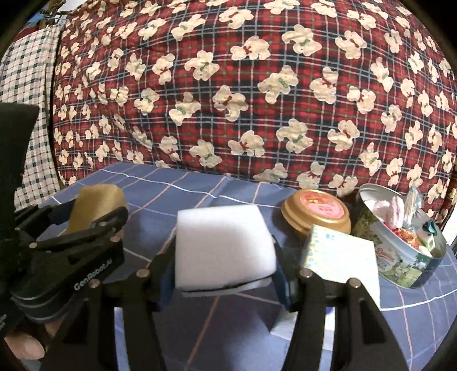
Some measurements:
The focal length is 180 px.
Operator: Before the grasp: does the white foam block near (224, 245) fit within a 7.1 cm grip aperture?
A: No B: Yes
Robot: B
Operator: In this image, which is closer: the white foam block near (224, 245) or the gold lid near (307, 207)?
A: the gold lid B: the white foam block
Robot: B
